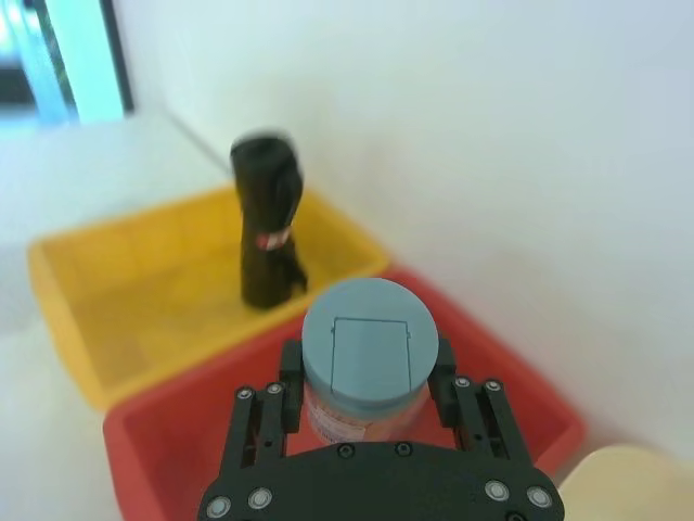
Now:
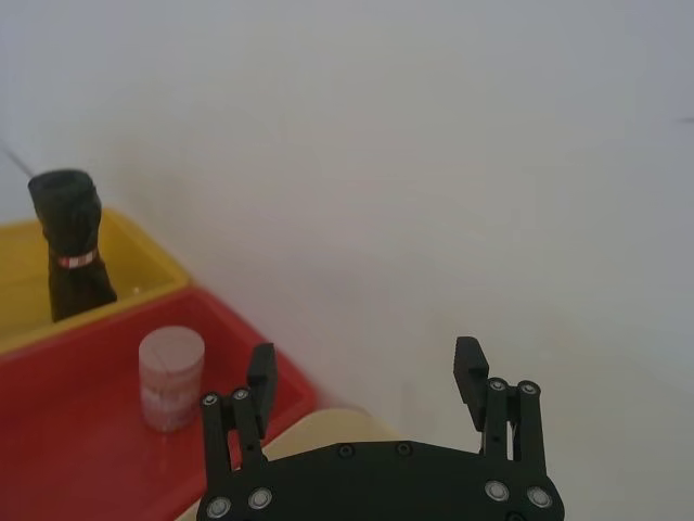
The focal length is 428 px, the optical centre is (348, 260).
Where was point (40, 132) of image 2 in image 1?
[206, 94]
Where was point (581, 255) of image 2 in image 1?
out of view
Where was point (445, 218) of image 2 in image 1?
out of view
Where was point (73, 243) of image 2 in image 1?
[274, 220]
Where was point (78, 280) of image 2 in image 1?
[274, 262]
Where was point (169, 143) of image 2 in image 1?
[374, 93]
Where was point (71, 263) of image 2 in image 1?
[269, 243]
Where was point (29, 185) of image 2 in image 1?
[231, 153]
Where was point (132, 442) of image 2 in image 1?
hidden
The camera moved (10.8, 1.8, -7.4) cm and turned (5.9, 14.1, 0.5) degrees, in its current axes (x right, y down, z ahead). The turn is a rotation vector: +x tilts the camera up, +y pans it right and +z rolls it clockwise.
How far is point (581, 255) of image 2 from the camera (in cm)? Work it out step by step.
In image 1: out of view, so can't triangulate
Depth by eye ≈ 21.5 cm
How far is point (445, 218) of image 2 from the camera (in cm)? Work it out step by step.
In image 1: out of view, so can't triangulate
Depth by eye ≈ 25.6 cm
